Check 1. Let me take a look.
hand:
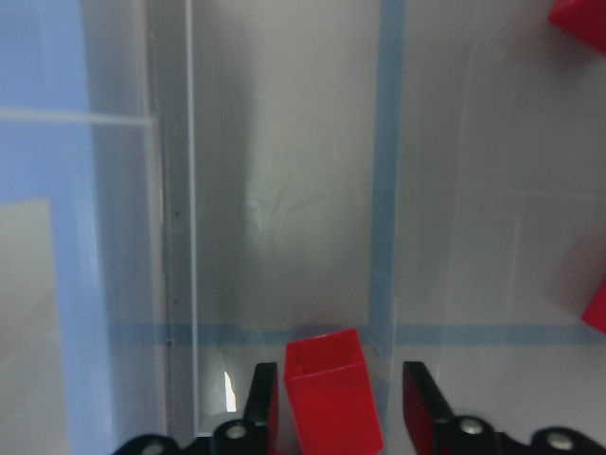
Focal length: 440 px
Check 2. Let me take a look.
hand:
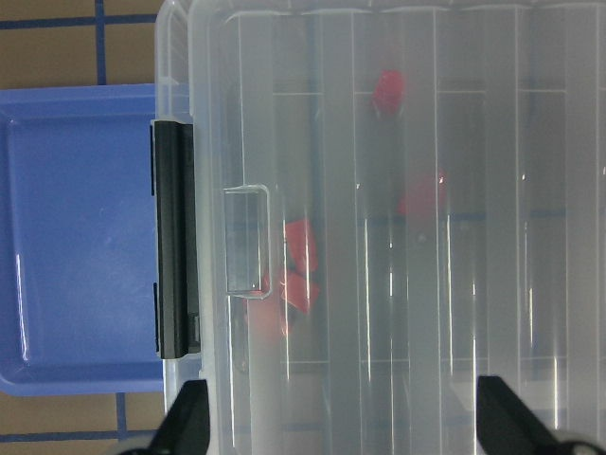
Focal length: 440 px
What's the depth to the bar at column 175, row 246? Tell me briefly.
The depth is 31.8 cm.

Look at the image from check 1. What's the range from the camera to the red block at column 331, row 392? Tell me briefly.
It's 16.3 cm away.

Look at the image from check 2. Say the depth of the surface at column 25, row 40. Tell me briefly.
The depth is 48.6 cm.

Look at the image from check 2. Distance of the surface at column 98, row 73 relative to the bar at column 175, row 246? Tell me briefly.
About 28.7 cm, straight-line.

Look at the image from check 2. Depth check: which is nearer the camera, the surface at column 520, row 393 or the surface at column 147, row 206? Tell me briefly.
I'd say the surface at column 520, row 393.

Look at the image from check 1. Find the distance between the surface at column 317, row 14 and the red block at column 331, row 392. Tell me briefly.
About 14.4 cm, straight-line.

